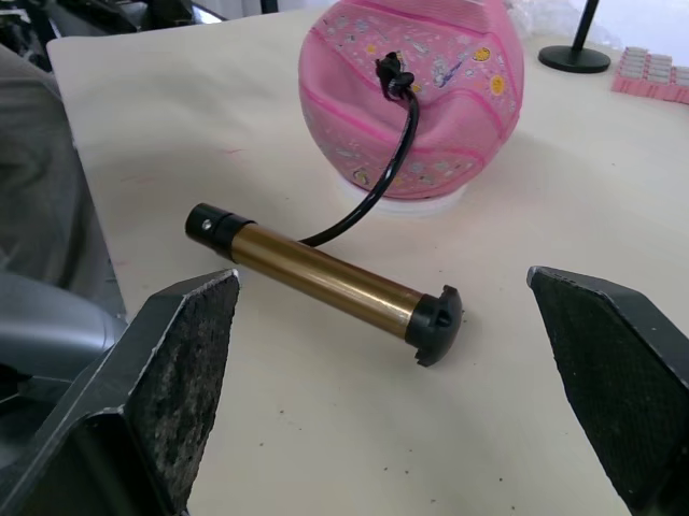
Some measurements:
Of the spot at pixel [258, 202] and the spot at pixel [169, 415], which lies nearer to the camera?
The spot at pixel [169, 415]
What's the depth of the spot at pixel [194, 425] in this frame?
7.4 centimeters
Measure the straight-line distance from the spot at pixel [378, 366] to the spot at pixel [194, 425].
17.8 centimeters
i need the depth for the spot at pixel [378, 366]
24.3 centimeters
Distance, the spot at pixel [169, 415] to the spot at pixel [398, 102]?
26.5 centimeters
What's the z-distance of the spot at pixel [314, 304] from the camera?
27.7 centimeters
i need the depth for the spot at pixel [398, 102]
28.9 centimeters
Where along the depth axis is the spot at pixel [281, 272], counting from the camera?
25.8 centimeters
